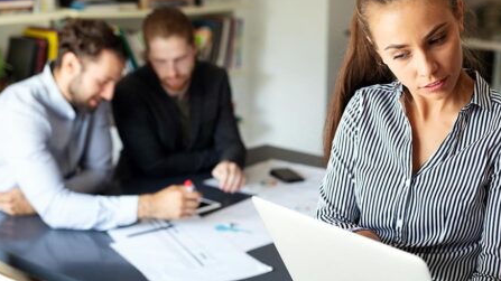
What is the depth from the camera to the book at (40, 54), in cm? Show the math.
Opposite edges: (35, 37), (35, 74)
True size across the line of sight ~ 16.7 cm
Size in pixels = 74 - 37 = 37 px
Focal length ~ 820 px
Distance from the camera = focal length * true size / size in pixels = 820 * 16.7 / 37 = 370.1 cm
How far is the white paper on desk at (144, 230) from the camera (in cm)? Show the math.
Opposite edges: (110, 237), (169, 221)
True size across the line of sight ~ 17.3 cm
Size in pixels = sqrt((169 - 110)**2 + (237 - 221)**2) = 61 px
Distance from the camera = focal length * true size / size in pixels = 820 * 17.3 / 61 = 232.6 cm
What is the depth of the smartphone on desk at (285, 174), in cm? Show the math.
Opposite edges: (269, 174), (303, 176)
True size across the line of sight ~ 11.3 cm
Size in pixels = sqrt((303 - 269)**2 + (176 - 174)**2) = 34 px
Distance from the camera = focal length * true size / size in pixels = 820 * 11.3 / 34 = 272.5 cm
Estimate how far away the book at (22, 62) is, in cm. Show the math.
Opposite edges: (22, 35), (22, 80)
True size across the line of sight ~ 20.1 cm
Size in pixels = 80 - 35 = 45 px
Distance from the camera = focal length * true size / size in pixels = 820 * 20.1 / 45 = 366.3 cm
